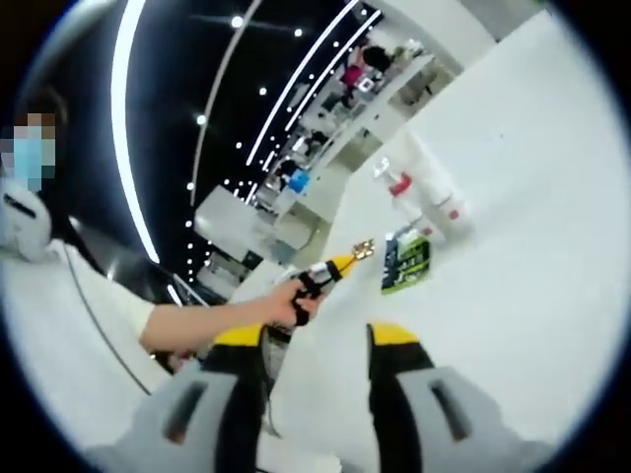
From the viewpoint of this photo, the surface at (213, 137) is 132.2 in away.
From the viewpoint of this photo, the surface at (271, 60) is 110.6 in away.
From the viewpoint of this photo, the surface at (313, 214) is 160.8 in away.
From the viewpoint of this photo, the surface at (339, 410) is 10.0 in away.
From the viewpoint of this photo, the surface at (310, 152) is 199.7 in away.
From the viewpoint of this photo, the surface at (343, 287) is 20.3 in away.
